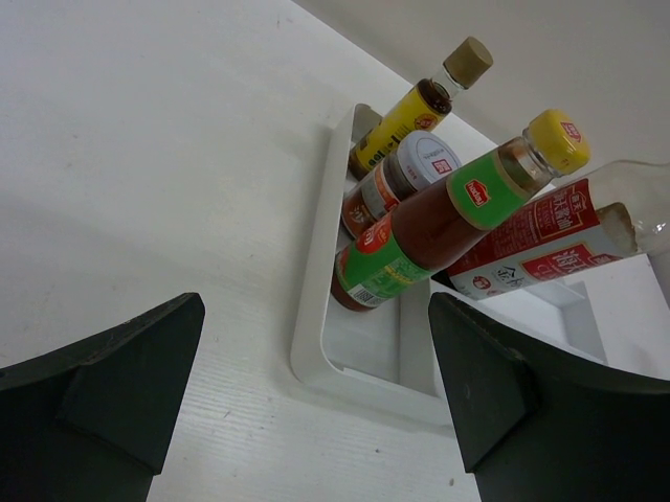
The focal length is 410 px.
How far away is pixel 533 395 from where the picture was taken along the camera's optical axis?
7.3 cm

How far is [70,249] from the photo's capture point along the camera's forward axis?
0.235m

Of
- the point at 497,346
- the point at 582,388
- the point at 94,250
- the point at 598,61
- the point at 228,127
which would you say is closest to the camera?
the point at 582,388

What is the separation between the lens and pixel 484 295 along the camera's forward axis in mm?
366

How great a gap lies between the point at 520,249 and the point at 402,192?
0.103 m

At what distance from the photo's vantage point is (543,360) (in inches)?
3.21

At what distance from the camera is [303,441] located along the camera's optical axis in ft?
0.844

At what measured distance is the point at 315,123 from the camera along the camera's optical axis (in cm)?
41.1

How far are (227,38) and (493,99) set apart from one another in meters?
0.405

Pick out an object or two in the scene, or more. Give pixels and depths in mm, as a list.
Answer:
- yellow-capped green bottle (440, 225): 242 mm

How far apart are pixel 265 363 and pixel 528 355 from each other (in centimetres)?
20.7

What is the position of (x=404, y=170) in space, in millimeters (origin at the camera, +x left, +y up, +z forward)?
(-56, 63, 298)

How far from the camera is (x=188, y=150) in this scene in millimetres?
312

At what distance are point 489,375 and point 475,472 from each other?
2.9cm

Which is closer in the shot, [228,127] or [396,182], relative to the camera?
[396,182]

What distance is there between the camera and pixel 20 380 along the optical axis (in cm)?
7.0

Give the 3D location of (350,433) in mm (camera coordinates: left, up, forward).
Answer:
(-16, -120, 277)

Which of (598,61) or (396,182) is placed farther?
(598,61)
